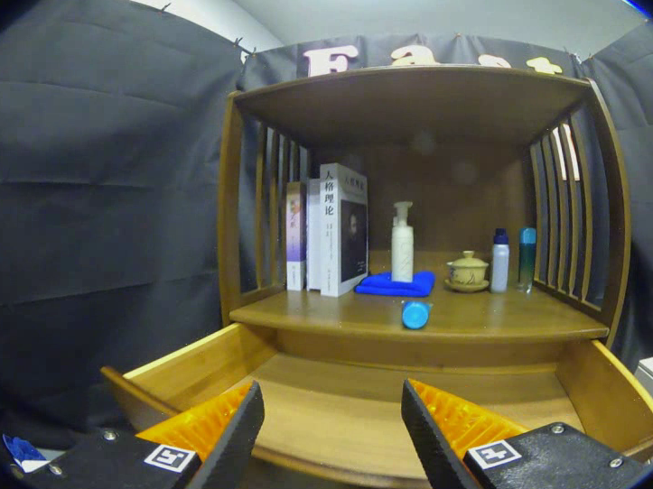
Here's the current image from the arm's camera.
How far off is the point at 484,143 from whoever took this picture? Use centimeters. 57.7 centimeters
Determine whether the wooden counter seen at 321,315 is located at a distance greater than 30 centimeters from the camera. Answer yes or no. yes
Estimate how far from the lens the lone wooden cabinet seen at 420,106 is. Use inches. 16.7 inches
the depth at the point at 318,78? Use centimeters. 35.4 centimeters
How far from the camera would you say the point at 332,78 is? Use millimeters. 348 millimeters
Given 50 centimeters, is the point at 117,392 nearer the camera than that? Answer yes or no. yes
